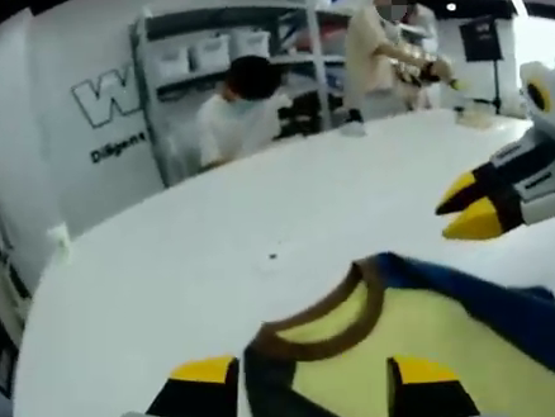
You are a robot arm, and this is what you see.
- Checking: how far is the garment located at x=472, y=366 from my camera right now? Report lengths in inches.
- 5.9 inches
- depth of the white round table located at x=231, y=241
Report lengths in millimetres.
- 428 millimetres
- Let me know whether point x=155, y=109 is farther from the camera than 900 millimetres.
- yep
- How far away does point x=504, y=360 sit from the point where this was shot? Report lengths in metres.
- 0.138 metres
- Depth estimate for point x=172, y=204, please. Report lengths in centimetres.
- 66.1 centimetres
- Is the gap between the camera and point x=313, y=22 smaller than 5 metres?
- yep
